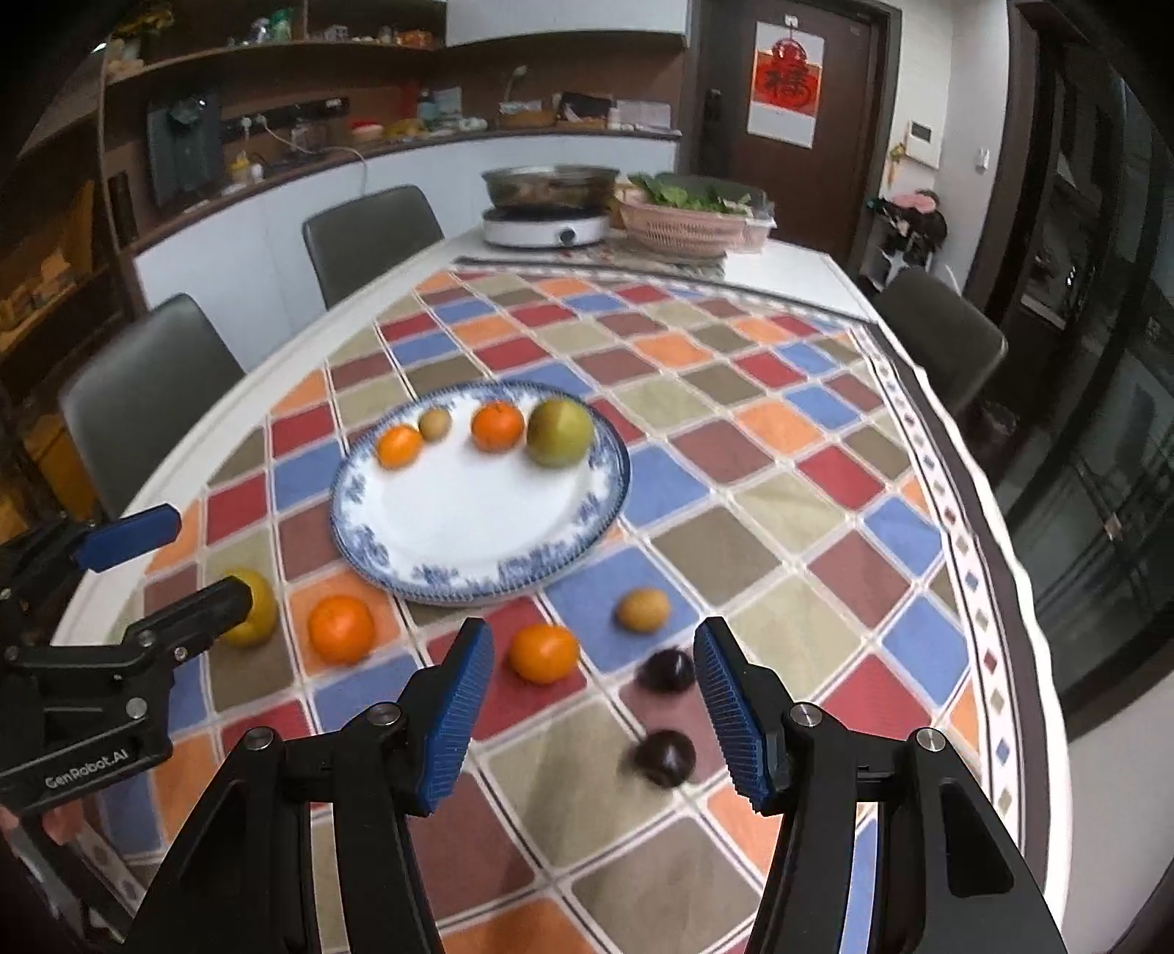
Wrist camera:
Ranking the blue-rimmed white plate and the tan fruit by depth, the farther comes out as the blue-rimmed white plate.
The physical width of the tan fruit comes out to 3.0 cm.
